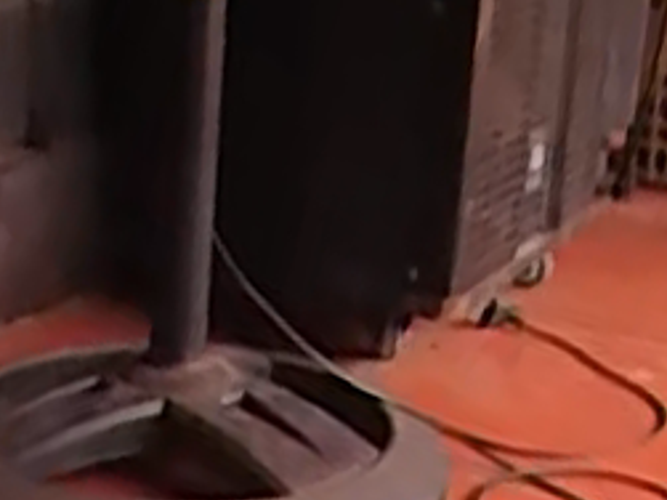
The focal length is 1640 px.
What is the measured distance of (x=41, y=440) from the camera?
44.68 inches

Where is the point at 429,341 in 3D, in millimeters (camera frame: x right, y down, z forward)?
(87, 84, 1521)

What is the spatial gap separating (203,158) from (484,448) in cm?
31.6

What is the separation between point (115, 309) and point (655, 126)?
1.140 m

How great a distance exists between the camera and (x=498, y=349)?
1.559 metres

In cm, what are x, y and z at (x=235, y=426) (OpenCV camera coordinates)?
(-6.9, 12.4, 115.1)

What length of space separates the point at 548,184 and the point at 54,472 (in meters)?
0.678

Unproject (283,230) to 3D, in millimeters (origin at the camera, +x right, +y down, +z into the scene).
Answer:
(-41, -16, 1317)

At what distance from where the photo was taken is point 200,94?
1.270m

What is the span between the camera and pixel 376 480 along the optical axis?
1.159 meters

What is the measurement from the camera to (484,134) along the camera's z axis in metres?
1.413

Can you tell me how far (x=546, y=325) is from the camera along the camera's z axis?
5.415ft

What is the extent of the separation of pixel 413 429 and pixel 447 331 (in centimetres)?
26.5

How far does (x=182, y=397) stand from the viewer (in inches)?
45.50

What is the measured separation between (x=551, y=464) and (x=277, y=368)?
219mm

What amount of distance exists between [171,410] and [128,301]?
298mm

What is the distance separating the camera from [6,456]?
1.116 meters

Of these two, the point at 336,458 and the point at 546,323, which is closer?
the point at 336,458

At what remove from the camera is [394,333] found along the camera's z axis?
4.775ft
